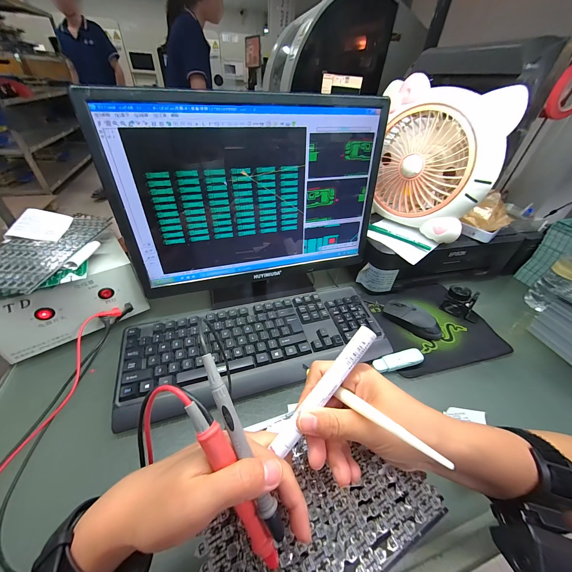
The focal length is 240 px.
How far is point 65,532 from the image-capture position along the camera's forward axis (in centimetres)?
14.9

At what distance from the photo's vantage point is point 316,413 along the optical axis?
0.188 m

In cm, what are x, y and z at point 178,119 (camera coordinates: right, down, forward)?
(-14.2, -21.9, 32.1)

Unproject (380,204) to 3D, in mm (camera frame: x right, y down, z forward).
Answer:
(215, -186, 555)

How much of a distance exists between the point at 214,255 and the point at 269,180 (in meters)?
0.348

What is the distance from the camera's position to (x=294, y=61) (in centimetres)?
209.5

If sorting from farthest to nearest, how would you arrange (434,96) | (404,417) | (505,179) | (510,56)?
(510,56), (505,179), (434,96), (404,417)

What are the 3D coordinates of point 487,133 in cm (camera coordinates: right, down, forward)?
(33.2, -25.2, 40.2)

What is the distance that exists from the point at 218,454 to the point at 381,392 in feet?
0.425

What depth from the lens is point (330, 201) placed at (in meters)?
0.446

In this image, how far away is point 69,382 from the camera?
355 millimetres

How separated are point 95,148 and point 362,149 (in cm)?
39.3

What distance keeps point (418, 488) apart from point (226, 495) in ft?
0.591

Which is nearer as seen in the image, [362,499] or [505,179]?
[362,499]

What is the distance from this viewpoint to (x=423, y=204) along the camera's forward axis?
49.1 cm

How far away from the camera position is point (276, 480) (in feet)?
0.512

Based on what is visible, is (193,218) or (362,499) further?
(193,218)

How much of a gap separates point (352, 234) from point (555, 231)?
1.577 ft

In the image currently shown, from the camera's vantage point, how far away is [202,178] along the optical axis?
364mm

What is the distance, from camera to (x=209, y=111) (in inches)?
12.86

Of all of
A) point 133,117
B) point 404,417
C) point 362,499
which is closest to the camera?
point 404,417

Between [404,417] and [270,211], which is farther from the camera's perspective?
[270,211]

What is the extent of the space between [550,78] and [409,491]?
0.901m
